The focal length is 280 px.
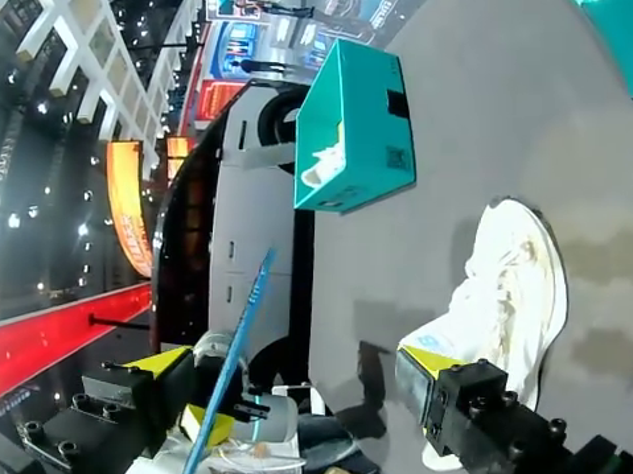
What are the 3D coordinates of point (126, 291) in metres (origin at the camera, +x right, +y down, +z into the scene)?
(-4.652, 1.290, 5.631)

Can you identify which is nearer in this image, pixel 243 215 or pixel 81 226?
pixel 243 215

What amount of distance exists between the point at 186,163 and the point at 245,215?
2.628 feet

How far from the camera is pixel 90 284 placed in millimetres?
4859

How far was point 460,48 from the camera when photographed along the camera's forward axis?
32.7 centimetres

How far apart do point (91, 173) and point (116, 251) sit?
2.015 m

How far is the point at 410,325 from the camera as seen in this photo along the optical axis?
0.461 metres

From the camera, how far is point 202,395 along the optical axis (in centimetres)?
24.6

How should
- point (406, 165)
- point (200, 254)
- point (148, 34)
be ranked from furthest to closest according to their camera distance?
point (148, 34) > point (200, 254) > point (406, 165)

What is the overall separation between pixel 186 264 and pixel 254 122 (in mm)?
1606

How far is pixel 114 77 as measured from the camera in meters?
4.625

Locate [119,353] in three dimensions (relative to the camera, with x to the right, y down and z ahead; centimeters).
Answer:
(-462.0, 272.4, 499.2)

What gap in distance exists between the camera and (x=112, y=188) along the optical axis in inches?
206.16

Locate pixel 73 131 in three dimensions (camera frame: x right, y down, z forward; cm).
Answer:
(-505.3, -237.7, 393.3)

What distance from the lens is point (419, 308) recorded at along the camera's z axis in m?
0.441

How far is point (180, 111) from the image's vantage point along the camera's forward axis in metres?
6.091

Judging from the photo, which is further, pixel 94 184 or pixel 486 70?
pixel 94 184

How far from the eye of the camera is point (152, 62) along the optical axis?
5640 millimetres

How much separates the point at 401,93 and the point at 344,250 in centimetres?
44.9

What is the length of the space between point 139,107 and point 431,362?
26.394 feet

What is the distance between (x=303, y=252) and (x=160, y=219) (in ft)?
4.743

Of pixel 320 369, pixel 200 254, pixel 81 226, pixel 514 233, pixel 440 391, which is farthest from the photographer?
pixel 81 226
